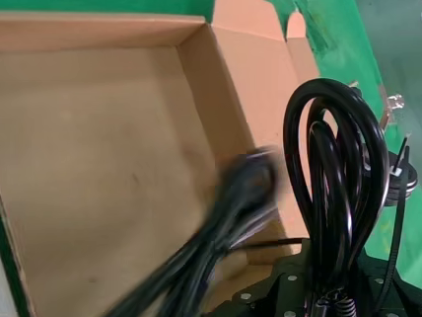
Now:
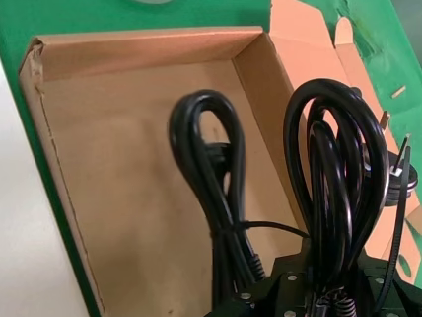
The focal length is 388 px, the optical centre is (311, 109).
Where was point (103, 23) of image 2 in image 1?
[44, 1]
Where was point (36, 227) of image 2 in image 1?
out of view
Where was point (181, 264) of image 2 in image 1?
[107, 236]
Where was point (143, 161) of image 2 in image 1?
[76, 138]
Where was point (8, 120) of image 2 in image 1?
out of view
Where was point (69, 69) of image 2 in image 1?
[3, 46]
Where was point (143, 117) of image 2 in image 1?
[79, 96]
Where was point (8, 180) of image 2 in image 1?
out of view
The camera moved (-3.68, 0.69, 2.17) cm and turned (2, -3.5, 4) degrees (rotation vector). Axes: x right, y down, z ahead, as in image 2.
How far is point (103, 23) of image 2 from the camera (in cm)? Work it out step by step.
Same point in image 1: (44, 1)
Lens distortion: small
Without the rotation = (44, 1) rotated by (-2, 3.5, -4) degrees = (73, 36)
Shift in x = 73 - 103 = -30 px
Pixels from centre = 73 - 311 = -238 px
Depth = (focal length * move right - pixels from centre * move ahead) / shift = (388 * (-3.68) - (-238) * 2.17) / (-30) = (-1427.84 - (-516.46)) / (-30) = -911.38 / (-30) = 30.4 cm
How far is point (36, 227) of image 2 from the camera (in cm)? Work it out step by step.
Same point in image 1: out of view, so can't triangulate
Depth by eye ~ 22.0 cm
